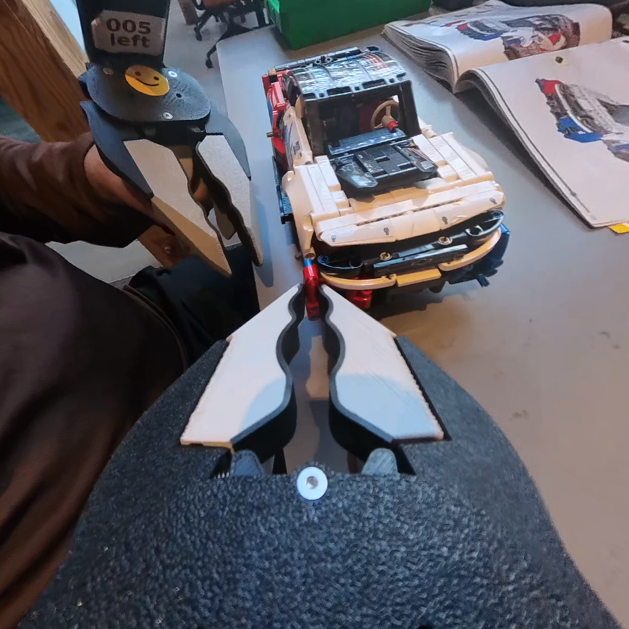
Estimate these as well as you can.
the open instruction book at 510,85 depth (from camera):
27.5 centimetres
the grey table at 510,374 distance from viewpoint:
15.9 centimetres
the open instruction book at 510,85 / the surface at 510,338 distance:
28.7 centimetres
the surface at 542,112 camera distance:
26.3 centimetres
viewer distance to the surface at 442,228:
13.9 centimetres
